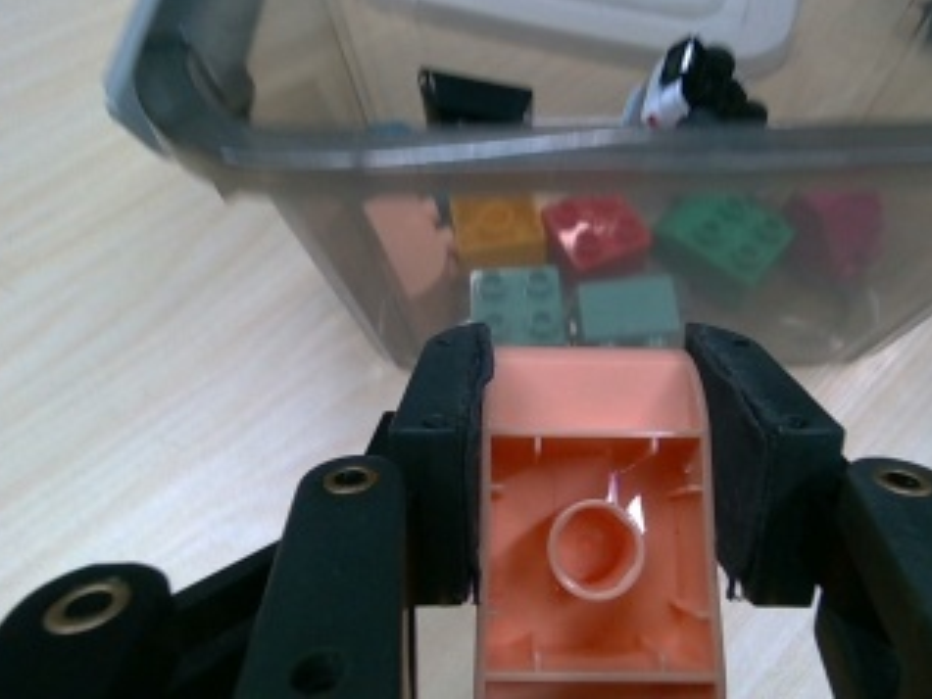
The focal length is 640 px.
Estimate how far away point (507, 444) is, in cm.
9.2
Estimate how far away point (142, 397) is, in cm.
23.3
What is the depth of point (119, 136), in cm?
29.4
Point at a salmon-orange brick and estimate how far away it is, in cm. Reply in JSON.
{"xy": [595, 509], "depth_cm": 8.8}
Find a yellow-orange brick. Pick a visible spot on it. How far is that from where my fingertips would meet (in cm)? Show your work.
Where the fingertips would meet: pixel (585, 389), depth: about 11.4 cm
Yellow-orange brick: pixel (498, 221), depth: about 14.2 cm
Ahead = object depth - fingertip depth = 14.2 - 11.4 = 2.8 cm
Right of the fingertips: about -1.7 cm
Down from the fingertips: about -3.5 cm
Distance = sqrt(ahead^2 + right^2 + down^2) = sqrt(2.8^2 + (-1.7)^2 + (-3.5)^2) = 4.8 cm
